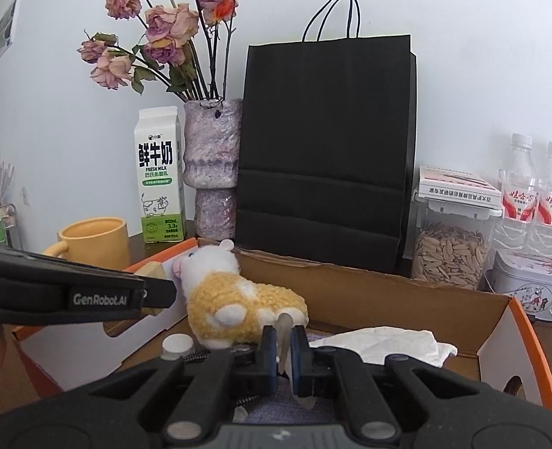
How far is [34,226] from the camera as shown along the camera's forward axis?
1245 millimetres

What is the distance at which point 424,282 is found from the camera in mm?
261

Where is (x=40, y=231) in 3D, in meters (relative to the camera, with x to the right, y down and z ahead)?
(-1.066, 0.005, 1.216)

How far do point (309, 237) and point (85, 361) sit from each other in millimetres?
337

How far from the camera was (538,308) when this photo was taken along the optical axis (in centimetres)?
30.7

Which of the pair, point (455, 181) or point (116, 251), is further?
point (116, 251)

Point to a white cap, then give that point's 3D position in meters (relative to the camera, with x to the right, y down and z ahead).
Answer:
(177, 343), at (-0.087, 0.103, 0.267)

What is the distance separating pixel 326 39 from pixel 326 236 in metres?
0.327

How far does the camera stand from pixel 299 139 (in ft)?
1.480

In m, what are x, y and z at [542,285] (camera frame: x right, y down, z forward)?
(0.327, 0.066, 0.302)

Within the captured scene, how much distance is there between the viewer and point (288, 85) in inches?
17.47

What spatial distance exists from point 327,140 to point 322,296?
0.222 m

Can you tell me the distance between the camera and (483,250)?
0.351 meters

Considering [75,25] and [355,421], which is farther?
[75,25]

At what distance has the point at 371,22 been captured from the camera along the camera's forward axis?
451 mm

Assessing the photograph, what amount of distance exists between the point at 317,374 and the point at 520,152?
46.2 centimetres

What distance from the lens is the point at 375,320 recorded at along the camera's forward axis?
28.6 centimetres

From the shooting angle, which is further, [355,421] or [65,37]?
[65,37]
